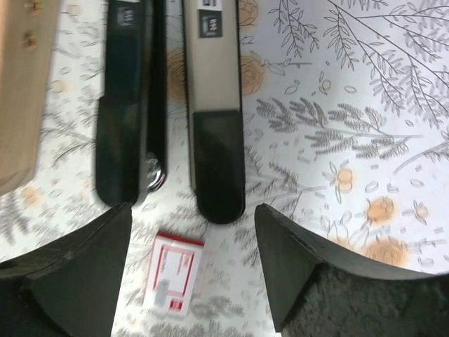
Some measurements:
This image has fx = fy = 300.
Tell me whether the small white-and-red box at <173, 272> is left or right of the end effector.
left
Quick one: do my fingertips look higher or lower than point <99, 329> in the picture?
higher
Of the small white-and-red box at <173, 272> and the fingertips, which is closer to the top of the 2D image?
the fingertips
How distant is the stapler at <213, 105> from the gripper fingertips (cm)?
5.6 centimeters
